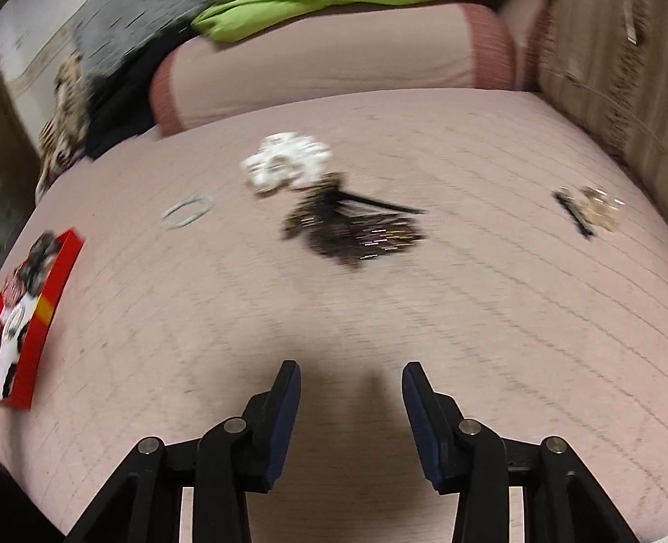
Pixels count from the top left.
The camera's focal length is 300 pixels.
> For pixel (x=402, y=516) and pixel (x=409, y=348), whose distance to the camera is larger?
pixel (x=409, y=348)
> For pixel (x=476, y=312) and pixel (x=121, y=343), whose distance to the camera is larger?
pixel (x=121, y=343)
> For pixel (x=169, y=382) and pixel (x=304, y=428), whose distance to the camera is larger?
pixel (x=169, y=382)
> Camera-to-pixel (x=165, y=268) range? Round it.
roughly 10 inches
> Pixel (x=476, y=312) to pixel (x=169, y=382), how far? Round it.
roughly 9 inches
